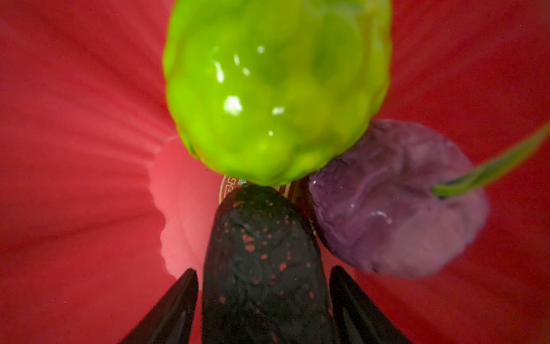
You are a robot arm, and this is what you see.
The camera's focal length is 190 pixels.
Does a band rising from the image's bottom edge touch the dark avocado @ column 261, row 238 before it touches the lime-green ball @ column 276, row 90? yes
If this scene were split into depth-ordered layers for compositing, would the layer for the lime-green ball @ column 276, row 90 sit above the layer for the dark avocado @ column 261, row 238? yes
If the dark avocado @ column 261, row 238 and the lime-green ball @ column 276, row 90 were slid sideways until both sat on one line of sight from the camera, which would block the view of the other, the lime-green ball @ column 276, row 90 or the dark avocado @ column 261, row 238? the lime-green ball
